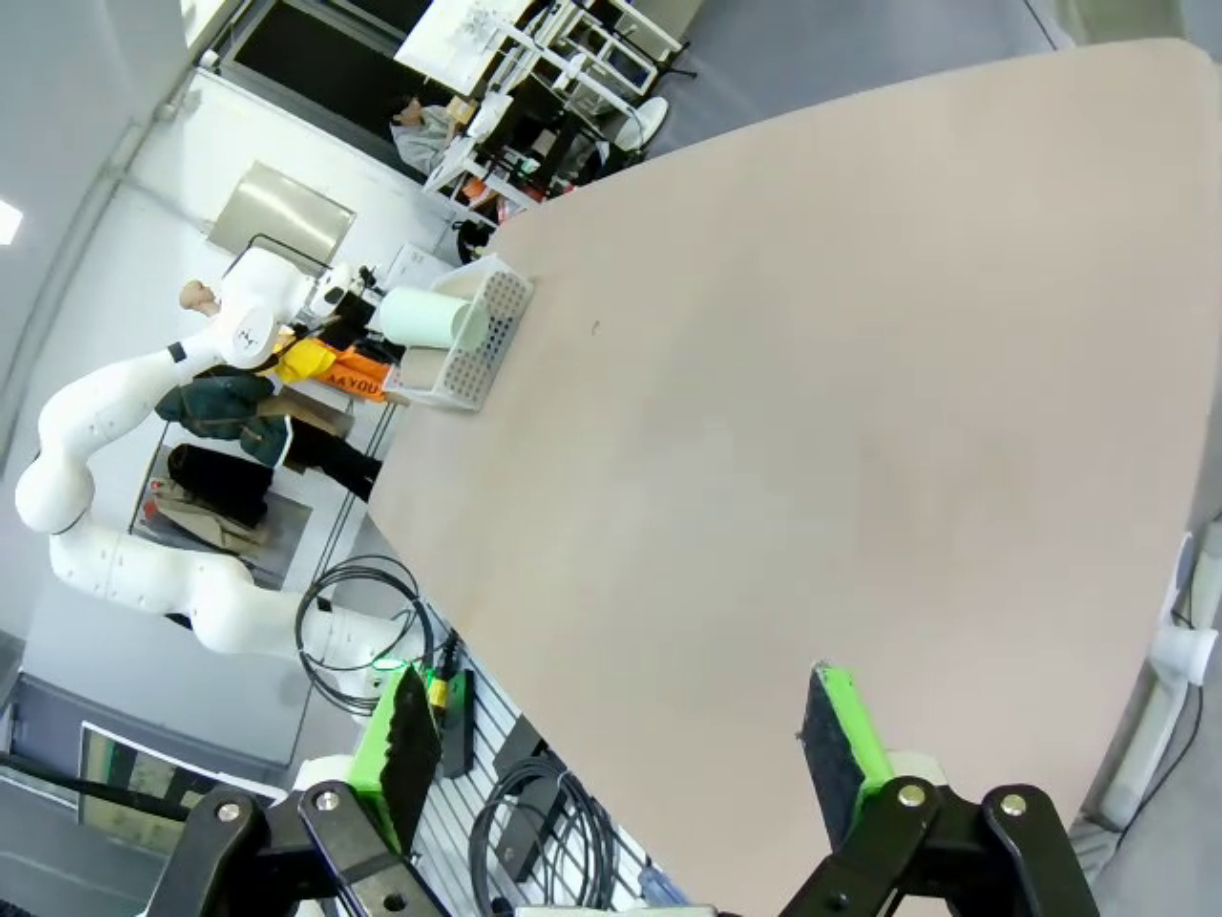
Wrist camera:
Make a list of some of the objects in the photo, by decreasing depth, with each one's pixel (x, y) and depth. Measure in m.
1. light green cup: [409, 318]; 0.911 m
2. white plastic basket: [464, 375]; 0.840 m
3. white desk: [907, 386]; 0.373 m

